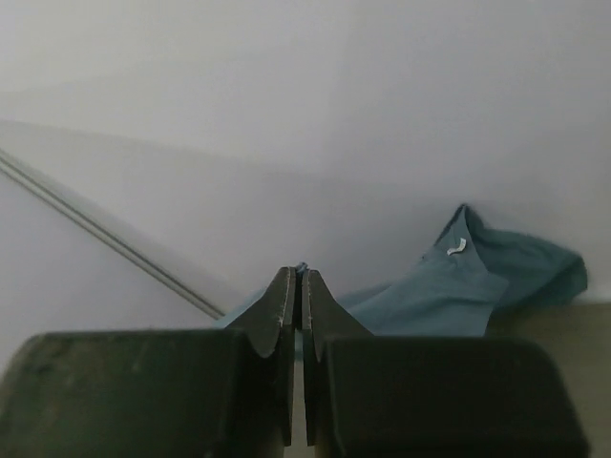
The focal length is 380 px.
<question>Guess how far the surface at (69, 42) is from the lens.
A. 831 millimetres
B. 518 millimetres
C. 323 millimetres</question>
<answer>B</answer>
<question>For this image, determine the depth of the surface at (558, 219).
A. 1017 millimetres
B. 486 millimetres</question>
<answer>B</answer>
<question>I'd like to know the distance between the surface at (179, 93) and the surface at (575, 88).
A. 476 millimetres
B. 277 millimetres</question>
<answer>A</answer>
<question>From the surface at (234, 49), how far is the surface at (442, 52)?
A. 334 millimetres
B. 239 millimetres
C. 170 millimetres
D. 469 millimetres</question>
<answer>B</answer>
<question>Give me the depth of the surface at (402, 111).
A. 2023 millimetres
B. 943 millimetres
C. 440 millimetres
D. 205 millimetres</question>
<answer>C</answer>
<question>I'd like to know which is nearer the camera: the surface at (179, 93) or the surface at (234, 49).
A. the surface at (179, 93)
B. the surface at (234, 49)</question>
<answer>B</answer>
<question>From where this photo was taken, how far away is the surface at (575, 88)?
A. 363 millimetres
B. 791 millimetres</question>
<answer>A</answer>
